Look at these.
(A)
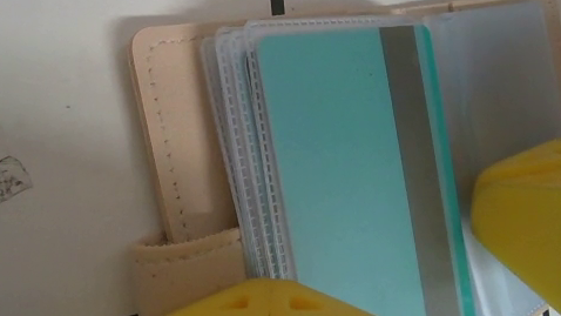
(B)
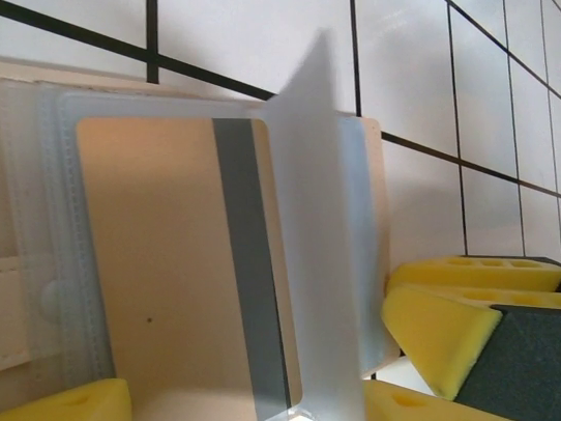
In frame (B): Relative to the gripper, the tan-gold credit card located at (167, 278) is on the left.
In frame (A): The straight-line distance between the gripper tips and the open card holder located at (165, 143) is 3.9 cm.
